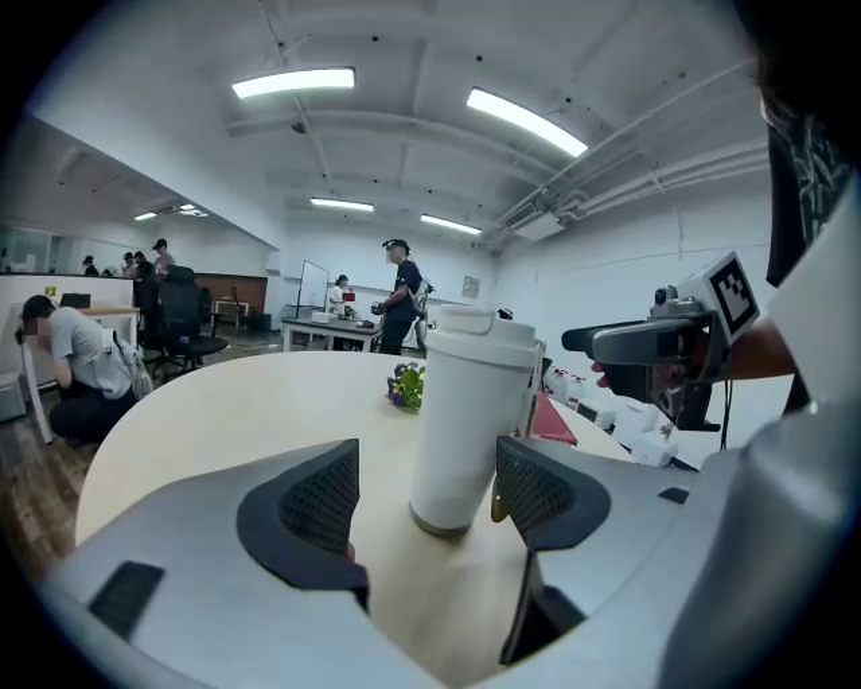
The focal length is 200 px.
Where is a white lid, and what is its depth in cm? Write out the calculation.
Position in the image: (471, 334)
Edge pixels: (437, 326), (536, 345)
Size in pixels = sqrt((536 - 437)^2 + (345 - 326)^2) = 101 px
Actual size ≈ 6.9 cm
Distance = focal length * actual size / size in pixels = 200 * 6.9 / 101 = 13.7 cm
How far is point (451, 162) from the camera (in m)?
2.726
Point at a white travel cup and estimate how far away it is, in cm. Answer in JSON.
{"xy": [479, 365], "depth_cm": 12.4}
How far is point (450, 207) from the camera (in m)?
4.086
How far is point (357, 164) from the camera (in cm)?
291.1
